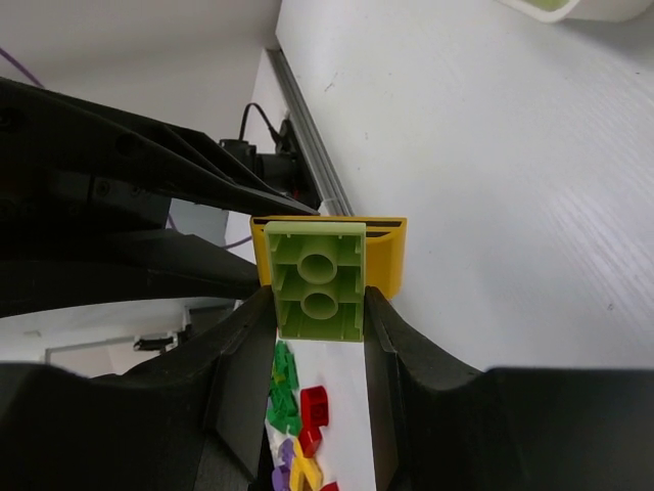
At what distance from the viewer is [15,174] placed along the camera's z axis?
0.417ft

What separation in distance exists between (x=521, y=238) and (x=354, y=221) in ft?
0.580

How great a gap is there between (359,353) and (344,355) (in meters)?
0.044

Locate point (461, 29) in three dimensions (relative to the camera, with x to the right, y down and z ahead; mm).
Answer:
(101, -173, 322)

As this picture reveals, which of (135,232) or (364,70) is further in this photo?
(364,70)

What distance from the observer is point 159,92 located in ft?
2.545

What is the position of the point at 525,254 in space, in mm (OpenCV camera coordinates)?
(133, 8, 279)

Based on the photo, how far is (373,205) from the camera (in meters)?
0.458

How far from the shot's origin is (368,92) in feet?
1.492

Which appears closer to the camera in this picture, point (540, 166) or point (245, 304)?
point (245, 304)

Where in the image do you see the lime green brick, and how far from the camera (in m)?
(319,281), 0.131 m

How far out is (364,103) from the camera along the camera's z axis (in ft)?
1.519

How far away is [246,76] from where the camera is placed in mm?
805

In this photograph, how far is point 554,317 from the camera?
0.860 ft

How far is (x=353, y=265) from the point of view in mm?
128

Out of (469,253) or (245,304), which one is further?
(469,253)

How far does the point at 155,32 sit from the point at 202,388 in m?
0.786

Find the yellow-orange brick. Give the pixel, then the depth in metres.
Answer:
(388, 257), 0.148 metres

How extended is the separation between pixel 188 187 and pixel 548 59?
241 millimetres
